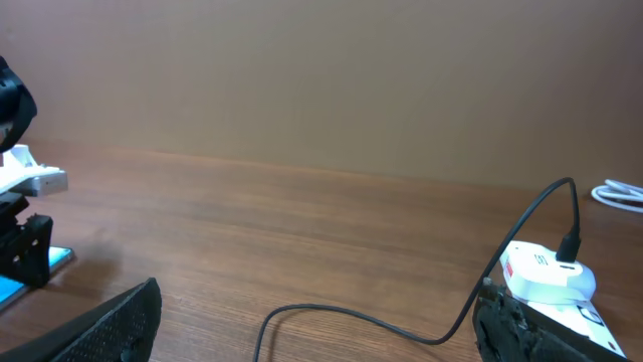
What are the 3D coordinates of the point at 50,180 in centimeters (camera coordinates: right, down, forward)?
(-30.2, 0.0, 36.3)

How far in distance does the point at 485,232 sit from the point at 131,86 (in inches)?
28.17

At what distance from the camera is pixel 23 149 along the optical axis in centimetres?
36.4

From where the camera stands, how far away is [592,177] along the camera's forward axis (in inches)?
21.19

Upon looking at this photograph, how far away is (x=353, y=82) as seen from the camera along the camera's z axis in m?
0.566

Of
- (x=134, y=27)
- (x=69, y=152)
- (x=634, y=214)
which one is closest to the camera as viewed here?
(x=634, y=214)

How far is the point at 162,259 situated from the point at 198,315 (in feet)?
0.362

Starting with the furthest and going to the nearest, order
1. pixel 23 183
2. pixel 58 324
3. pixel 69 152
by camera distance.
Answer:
pixel 69 152 → pixel 23 183 → pixel 58 324

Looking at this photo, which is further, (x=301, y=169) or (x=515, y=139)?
(x=301, y=169)

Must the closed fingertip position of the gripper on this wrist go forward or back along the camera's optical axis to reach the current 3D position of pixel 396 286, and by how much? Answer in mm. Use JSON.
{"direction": "forward", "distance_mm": 262}

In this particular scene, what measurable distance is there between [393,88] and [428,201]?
19.8 cm

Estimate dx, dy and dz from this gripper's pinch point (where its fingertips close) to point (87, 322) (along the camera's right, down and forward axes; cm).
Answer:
(-4.8, -0.5, -2.8)

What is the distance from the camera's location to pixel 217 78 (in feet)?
2.046

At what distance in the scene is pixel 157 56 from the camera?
0.634 meters

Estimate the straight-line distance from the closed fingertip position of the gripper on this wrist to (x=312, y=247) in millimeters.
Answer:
328

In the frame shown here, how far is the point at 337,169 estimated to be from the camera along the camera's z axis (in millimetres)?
643

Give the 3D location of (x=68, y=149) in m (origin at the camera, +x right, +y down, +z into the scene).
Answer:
(-0.568, -0.070, 0.734)

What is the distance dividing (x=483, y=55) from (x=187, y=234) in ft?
1.685

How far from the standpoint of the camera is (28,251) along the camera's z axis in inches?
12.59

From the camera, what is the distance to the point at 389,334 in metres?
0.301

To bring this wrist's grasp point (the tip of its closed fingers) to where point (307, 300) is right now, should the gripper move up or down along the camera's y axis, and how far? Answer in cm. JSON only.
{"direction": "down", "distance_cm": 8.9}

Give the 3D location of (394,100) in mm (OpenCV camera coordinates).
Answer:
(131, -138, 562)

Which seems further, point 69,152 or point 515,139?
point 69,152

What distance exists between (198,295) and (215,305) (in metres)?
0.025

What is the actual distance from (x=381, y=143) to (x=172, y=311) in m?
0.429

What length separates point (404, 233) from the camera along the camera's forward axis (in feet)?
1.464

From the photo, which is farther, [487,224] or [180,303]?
[487,224]
